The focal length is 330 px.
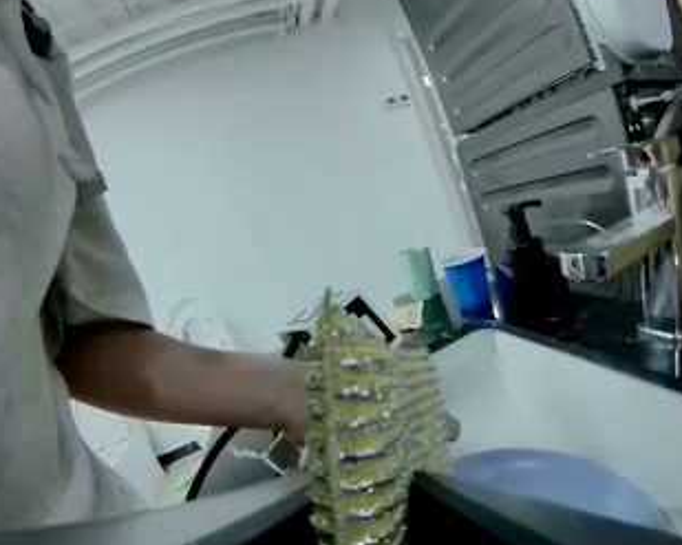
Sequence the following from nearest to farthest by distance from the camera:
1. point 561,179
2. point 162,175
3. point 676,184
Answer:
point 676,184 → point 561,179 → point 162,175

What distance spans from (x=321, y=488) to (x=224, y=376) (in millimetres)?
208

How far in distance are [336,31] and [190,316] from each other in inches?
90.04

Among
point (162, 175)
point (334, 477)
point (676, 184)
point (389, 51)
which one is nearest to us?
point (334, 477)

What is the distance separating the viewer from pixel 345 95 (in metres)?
2.306

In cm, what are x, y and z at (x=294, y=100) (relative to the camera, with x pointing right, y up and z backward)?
(-33.8, 119.9, -222.8)

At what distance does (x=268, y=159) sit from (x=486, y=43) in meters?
1.801

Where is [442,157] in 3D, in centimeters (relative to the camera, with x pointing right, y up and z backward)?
(77.9, 91.6, -249.3)

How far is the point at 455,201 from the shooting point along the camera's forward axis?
8.319 feet

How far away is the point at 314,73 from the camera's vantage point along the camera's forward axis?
224.6 cm

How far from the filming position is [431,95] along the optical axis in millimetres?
2428

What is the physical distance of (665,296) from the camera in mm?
202

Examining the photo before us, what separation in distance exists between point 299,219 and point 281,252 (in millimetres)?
255

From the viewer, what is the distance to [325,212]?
91.32 inches

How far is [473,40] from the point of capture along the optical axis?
2.146 ft

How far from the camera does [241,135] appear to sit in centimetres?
216.6

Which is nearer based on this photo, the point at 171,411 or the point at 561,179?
the point at 171,411

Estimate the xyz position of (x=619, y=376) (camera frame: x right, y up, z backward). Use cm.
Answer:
(24.5, -8.8, -22.6)

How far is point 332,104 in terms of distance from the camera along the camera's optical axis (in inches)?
90.16

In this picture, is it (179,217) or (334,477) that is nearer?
(334,477)

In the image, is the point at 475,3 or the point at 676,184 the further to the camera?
the point at 475,3

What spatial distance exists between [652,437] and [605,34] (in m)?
0.631

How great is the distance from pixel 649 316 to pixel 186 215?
91.67 inches
